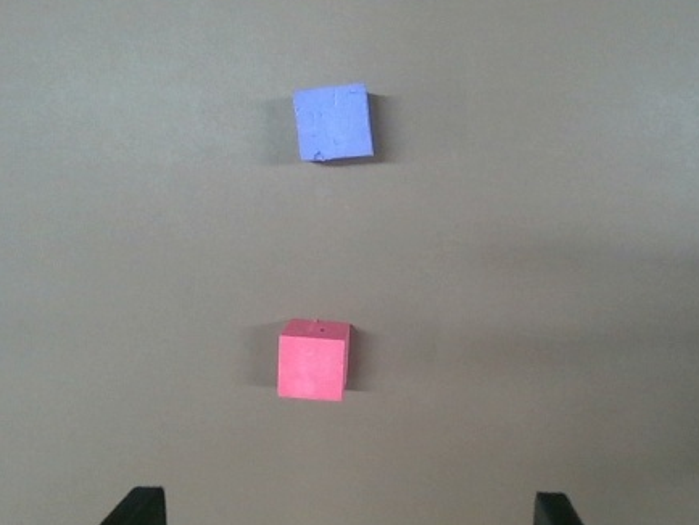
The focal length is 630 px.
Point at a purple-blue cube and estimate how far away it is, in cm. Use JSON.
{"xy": [332, 115], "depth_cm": 52.7}
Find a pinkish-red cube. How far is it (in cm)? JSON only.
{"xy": [311, 345], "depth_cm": 56.6}
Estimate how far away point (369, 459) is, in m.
0.649
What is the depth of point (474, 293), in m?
0.615
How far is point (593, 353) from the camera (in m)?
0.626
